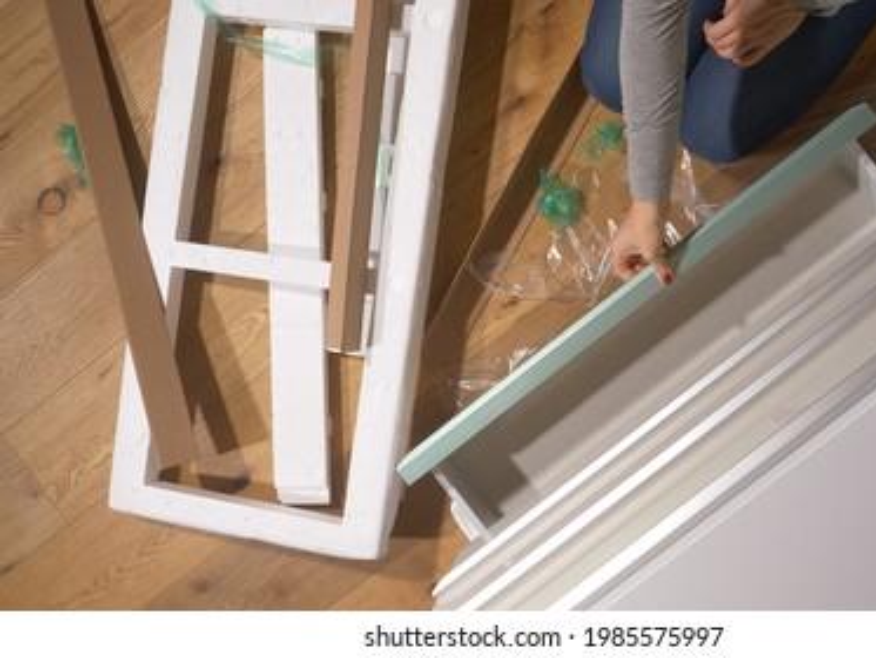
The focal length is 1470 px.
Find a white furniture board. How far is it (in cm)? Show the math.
Position in the image: (306, 245)
Endpoints: (287, 29), (301, 504)
Size in the image = √((301 − 287)² + (504 − 29)²) = 475 px
Actual size ≈ 70.0 cm
Distance = focal length × actual size / size in the image = 1470 × 70.0 / 475 = 216.6 cm
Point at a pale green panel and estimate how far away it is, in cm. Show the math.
Position in the image: (635, 294)
Endpoints: (400, 473), (870, 111)
Size in the image = √((870 − 400)² + (473 − 111)²) = 593 px
Actual size ≈ 79.7 cm
Distance = focal length × actual size / size in the image = 1470 × 79.7 / 593 = 197.6 cm
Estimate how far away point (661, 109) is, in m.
1.749
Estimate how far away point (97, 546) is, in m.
2.267
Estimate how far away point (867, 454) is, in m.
1.593
